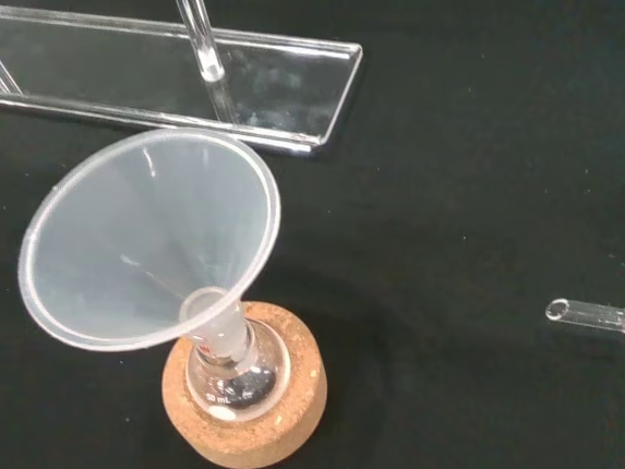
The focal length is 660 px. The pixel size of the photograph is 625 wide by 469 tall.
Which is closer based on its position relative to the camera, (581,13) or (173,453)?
(173,453)

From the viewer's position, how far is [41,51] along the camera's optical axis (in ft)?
1.730

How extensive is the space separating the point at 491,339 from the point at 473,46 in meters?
0.226

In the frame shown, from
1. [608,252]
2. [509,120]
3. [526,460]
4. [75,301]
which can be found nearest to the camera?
[75,301]

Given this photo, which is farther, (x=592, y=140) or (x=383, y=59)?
(x=383, y=59)

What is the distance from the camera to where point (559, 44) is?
0.461 metres

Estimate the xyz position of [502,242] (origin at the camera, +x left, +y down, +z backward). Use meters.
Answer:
(-0.108, 0.005, -0.379)

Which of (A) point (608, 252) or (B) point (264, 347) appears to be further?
(A) point (608, 252)

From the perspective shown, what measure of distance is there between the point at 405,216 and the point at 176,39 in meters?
0.240

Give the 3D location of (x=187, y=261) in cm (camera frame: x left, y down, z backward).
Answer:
(5.0, 1.1, -26.4)

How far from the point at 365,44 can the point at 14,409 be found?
33.1cm

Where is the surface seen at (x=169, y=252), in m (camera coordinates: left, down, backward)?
(0.056, 0.007, -0.262)

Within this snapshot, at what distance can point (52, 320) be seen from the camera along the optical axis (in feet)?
0.706

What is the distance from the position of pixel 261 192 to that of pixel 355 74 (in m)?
0.265

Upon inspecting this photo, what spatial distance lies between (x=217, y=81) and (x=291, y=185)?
0.112 metres

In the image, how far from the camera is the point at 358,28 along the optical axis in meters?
0.499

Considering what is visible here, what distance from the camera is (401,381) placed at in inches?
13.43

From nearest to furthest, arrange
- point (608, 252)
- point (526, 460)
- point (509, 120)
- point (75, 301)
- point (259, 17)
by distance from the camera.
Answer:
point (75, 301), point (526, 460), point (608, 252), point (509, 120), point (259, 17)

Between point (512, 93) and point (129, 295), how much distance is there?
0.301 metres

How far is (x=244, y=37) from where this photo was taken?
1.653 ft

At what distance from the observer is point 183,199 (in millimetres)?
254

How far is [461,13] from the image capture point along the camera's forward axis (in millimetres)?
493

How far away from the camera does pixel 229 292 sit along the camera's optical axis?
0.696ft
